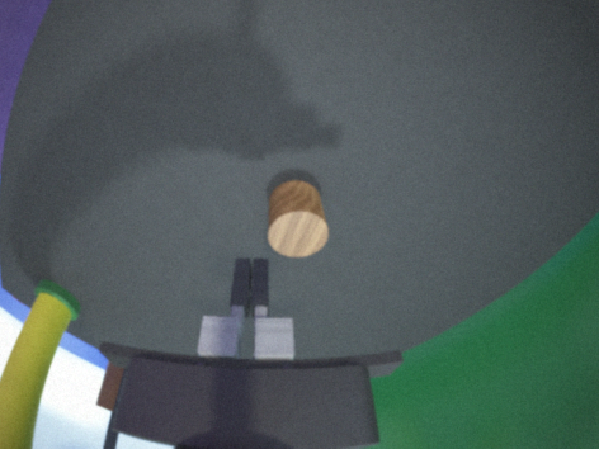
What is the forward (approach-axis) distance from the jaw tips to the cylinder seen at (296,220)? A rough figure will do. Roughly 5 cm.
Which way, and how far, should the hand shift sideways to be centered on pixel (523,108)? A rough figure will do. I'd say 25 cm right.
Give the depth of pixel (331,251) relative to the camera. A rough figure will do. Its depth is about 28 cm.
